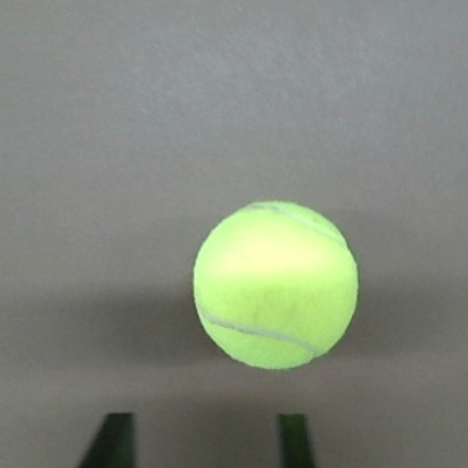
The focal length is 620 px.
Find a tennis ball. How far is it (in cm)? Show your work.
Location: (274, 269)
Opposite edges: (275, 201), (275, 368)
Size in pixels = 368 - 201 = 167 px
True size ~ 6.4 cm
Depth = focal length * true size / size in pixels = 620 * 6.4 / 167 = 23.8 cm
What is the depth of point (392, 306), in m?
0.277
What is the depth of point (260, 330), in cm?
23.0
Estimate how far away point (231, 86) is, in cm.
27.5
